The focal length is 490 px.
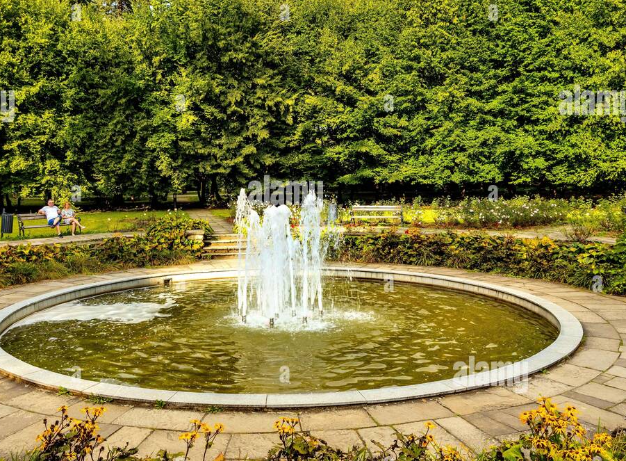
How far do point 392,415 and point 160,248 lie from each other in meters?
10.5

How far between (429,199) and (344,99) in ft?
26.9

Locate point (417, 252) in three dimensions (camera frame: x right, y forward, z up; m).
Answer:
(2.85, 13.84, -0.59)

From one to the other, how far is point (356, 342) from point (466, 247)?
6.69 m

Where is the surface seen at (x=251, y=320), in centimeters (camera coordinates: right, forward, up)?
(-111, 881, -161)

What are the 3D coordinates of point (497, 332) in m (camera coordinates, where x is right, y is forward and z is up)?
(2.96, 8.14, -1.63)

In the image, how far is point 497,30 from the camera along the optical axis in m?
29.1

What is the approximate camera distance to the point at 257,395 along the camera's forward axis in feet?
16.4

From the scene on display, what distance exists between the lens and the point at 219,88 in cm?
2866

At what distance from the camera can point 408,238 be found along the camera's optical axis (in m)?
14.2

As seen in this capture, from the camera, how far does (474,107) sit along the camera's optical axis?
92.8 ft

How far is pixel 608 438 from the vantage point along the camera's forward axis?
371 centimetres

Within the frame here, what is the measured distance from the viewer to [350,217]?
65.7 feet

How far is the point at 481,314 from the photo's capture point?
9.15 metres

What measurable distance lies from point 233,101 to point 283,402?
84.2 ft

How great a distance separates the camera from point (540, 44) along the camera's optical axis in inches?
1107

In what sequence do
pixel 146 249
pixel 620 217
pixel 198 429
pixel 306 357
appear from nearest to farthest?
pixel 198 429 < pixel 306 357 < pixel 146 249 < pixel 620 217

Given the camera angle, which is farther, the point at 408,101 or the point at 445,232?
the point at 408,101

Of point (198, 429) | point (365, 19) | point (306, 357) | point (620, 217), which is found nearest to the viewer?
point (198, 429)

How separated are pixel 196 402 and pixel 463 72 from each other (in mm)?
28698

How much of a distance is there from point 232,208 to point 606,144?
19279mm

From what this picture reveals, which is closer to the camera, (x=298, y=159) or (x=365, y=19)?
(x=298, y=159)

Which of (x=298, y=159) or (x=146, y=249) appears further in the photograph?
(x=298, y=159)
